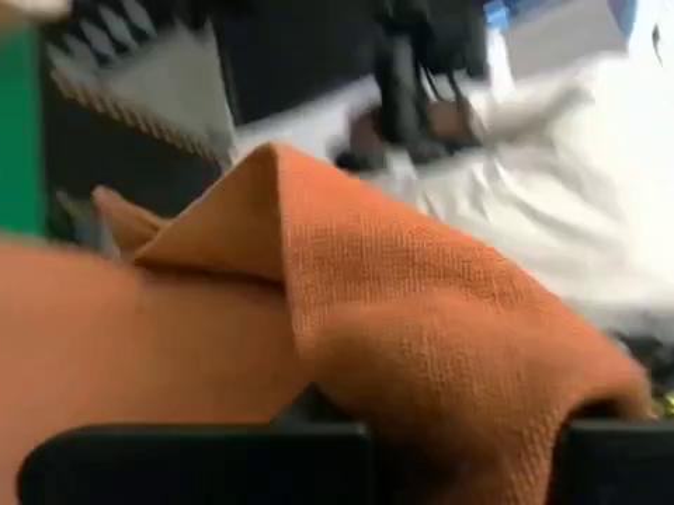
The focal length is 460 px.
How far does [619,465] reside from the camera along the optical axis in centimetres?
3.5

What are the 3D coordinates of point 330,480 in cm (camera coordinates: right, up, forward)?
(-0.1, -1.8, 3.6)

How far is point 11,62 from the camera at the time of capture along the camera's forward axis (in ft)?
1.449

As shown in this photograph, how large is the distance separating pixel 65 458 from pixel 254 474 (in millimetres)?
15

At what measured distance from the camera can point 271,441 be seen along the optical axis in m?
0.035

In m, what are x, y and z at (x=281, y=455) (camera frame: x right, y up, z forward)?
(-0.004, -0.016, 0.035)

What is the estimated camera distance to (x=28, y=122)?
437mm

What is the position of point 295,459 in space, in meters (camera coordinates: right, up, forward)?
(-0.003, -0.016, 0.035)

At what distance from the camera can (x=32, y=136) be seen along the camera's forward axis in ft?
1.436

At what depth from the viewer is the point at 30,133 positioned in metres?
0.436

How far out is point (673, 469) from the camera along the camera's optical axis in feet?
0.115

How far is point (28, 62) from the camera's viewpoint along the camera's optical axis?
45.9 cm

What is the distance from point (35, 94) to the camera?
45.4 centimetres
